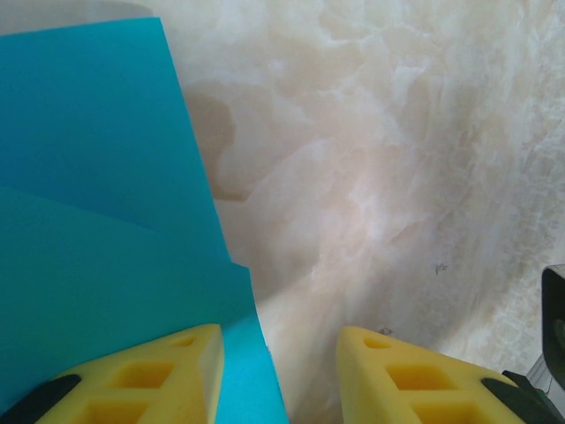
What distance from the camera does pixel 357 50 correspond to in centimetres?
10.8

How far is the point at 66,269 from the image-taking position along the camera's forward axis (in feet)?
0.20

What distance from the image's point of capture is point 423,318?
7.23 inches

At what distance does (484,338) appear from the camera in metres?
0.27

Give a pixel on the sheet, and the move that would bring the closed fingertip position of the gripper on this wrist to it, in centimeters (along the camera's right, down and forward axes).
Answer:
[98, 222], offset (-3.4, -3.3, -2.9)

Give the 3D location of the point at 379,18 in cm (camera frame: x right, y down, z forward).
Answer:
(3.3, -6.4, 11.2)

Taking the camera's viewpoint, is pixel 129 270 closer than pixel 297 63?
Yes

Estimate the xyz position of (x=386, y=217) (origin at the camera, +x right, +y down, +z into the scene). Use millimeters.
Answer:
(44, 1, 139)

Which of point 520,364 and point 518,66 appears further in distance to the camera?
point 520,364

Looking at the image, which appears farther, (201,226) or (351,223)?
(351,223)

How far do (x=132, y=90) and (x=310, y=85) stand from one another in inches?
2.02

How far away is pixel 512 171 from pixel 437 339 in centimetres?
12.5

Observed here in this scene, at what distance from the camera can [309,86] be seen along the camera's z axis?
98 millimetres

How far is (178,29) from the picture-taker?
0.07 meters

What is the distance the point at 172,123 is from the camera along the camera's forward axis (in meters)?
0.07

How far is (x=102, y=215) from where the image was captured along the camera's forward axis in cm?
6.6

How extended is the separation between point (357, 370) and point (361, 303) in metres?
0.07

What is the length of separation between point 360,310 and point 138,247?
0.10 meters
